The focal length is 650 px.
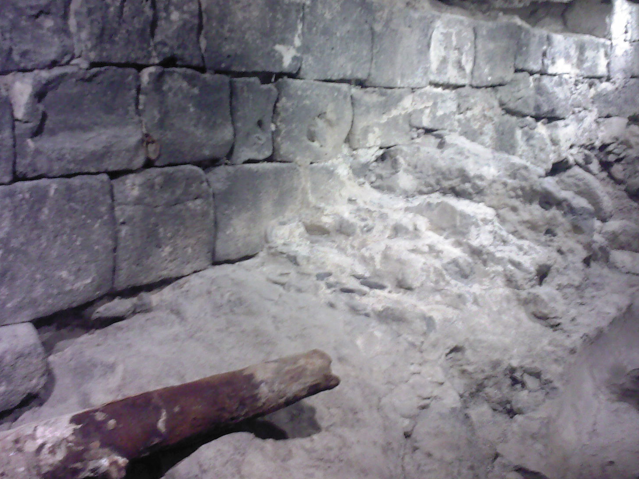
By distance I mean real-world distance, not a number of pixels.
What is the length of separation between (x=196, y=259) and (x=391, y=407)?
1.24 m

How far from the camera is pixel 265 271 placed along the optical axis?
3.45 metres

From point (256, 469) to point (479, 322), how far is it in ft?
4.83

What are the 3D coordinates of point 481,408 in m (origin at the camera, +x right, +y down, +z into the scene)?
(0.74, 0.77, 3.02)

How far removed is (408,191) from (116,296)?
2.04m

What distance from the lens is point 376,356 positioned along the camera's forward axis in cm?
296

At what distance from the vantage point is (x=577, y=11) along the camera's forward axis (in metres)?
6.52

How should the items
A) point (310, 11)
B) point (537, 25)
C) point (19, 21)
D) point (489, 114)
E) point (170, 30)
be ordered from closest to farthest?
point (19, 21)
point (170, 30)
point (310, 11)
point (489, 114)
point (537, 25)

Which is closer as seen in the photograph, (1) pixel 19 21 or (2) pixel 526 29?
(1) pixel 19 21

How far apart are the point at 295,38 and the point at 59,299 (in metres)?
1.90

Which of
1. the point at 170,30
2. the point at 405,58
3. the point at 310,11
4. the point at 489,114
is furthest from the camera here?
the point at 489,114

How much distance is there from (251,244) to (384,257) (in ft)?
2.39

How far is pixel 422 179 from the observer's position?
436 cm

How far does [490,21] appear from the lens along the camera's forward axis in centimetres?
533

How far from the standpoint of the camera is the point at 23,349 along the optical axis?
8.23 ft

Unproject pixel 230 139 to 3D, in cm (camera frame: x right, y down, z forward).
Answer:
(-46, -52, 340)

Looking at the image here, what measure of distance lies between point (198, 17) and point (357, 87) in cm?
137

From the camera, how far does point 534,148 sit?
5.65 meters

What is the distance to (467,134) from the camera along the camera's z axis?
515 cm

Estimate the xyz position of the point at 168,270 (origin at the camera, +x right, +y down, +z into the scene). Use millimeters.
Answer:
(-737, 150, 3212)

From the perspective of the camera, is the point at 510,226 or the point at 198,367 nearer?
the point at 198,367

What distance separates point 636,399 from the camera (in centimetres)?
342

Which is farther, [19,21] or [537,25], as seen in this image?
[537,25]
